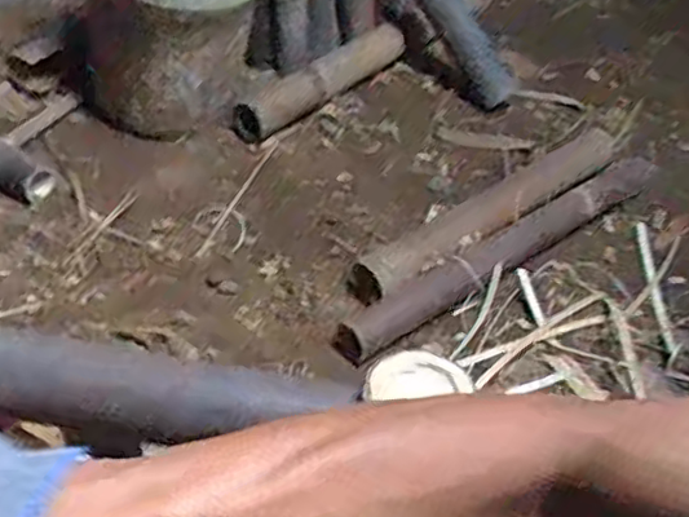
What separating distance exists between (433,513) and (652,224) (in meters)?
1.212

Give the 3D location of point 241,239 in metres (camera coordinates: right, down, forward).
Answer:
(-0.161, -0.029, 1.259)

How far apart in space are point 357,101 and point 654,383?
771mm

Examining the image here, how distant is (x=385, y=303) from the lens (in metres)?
1.173

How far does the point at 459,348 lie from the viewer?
1.165 m

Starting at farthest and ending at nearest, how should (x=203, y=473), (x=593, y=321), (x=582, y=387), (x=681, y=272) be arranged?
(x=681, y=272), (x=593, y=321), (x=582, y=387), (x=203, y=473)

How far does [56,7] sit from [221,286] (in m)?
0.737

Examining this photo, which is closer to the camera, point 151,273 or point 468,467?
point 468,467

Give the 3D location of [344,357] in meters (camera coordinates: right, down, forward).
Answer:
(0.000, 0.139, 1.131)

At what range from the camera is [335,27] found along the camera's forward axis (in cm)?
155.3

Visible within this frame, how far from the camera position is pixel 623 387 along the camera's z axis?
1.090 meters

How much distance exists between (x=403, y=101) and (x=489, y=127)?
0.563 feet

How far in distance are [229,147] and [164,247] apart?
0.292m

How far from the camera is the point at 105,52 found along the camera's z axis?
4.727ft

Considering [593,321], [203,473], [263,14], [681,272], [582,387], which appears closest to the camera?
[203,473]

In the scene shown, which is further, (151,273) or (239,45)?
(239,45)

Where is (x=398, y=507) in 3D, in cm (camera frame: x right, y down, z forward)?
(2.2, 10.1, 32.4)

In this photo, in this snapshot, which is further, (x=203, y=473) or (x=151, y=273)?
(x=151, y=273)

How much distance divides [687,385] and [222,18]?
916 millimetres

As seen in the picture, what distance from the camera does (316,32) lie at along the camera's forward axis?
1.518m

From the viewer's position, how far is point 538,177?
4.553ft

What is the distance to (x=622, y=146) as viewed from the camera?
4.849 feet

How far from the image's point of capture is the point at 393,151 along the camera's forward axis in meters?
1.461
